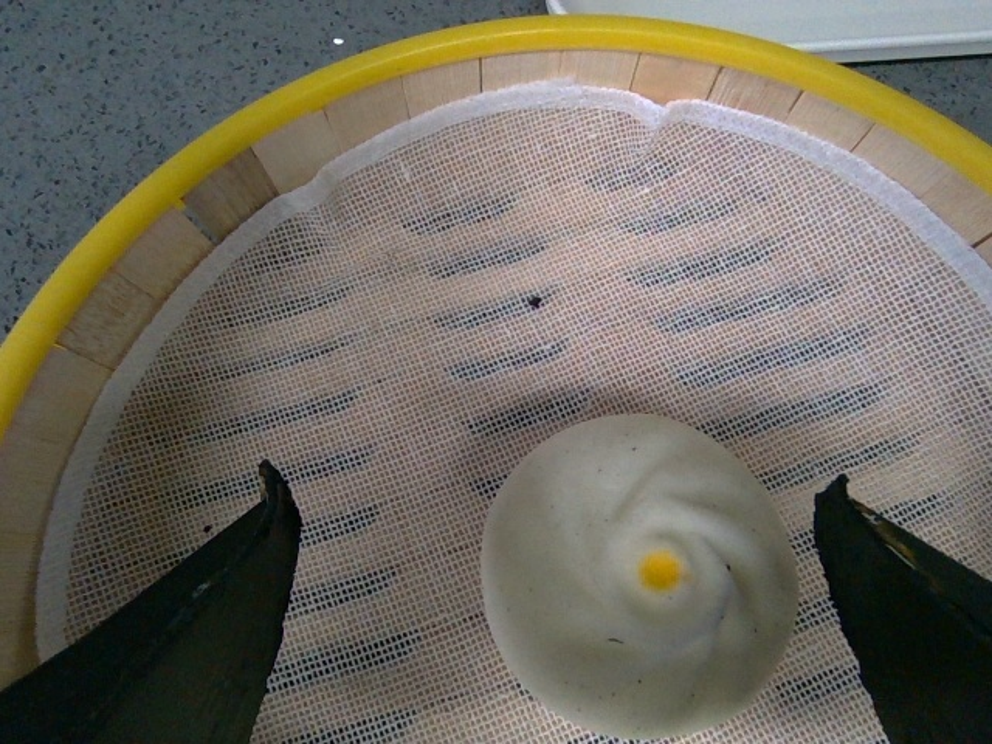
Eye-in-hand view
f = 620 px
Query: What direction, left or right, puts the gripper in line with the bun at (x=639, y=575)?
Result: right
